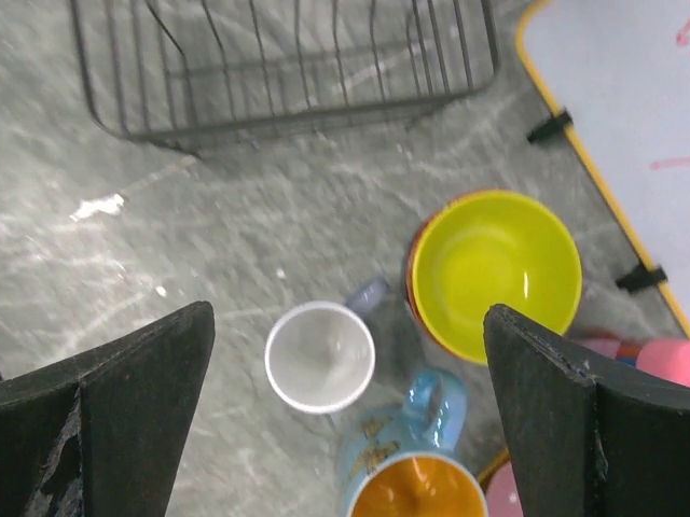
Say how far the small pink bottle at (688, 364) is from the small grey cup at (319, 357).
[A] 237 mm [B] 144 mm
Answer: A
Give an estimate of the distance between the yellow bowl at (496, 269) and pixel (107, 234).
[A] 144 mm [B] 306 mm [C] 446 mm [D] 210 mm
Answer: B
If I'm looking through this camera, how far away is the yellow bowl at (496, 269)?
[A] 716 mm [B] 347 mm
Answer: B
